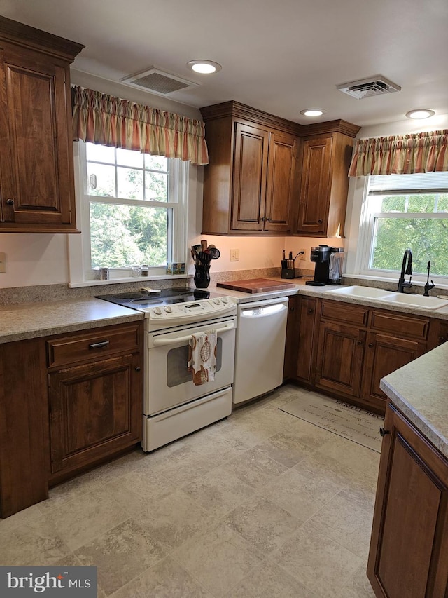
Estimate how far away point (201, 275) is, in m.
3.295
